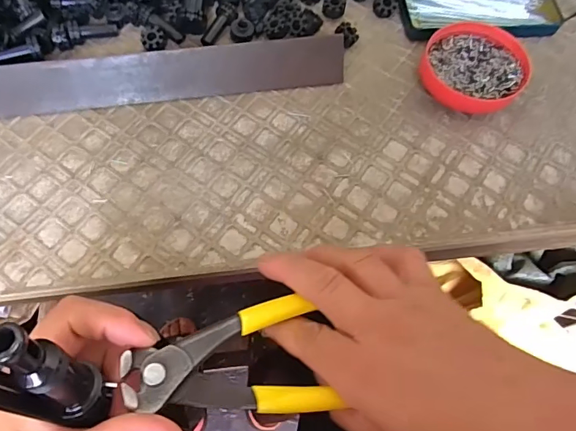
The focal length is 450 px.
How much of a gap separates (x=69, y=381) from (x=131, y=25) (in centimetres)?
31.2

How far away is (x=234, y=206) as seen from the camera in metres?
0.314

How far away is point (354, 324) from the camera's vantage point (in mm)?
214

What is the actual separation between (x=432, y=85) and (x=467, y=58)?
0.045 meters

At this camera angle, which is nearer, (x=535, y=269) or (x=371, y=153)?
(x=371, y=153)

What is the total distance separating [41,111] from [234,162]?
0.154 m

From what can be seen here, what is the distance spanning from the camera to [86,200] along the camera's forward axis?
1.000 ft

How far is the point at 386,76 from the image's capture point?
1.252 feet

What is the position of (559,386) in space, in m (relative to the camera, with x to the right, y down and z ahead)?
(0.119, 0.076, 0.206)

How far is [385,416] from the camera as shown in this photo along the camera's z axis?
0.196m

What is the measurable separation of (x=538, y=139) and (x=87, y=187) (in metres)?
0.342

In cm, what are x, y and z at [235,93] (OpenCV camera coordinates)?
(-4.3, -9.7, 36.4)

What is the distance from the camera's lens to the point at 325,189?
0.329 m

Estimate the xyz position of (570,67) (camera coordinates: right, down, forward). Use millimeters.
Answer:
(234, -123, 411)

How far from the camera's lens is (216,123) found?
34.5 centimetres

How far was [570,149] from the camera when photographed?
0.367 m

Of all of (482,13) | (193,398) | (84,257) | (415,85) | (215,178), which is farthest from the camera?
(482,13)

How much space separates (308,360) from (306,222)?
11.9 cm

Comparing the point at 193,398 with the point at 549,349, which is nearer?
the point at 193,398

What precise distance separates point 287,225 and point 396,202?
0.081m

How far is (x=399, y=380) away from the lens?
0.197 m

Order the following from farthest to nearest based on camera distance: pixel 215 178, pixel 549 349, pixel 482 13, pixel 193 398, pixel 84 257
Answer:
pixel 549 349
pixel 482 13
pixel 215 178
pixel 84 257
pixel 193 398

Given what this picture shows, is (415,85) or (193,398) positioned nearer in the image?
(193,398)
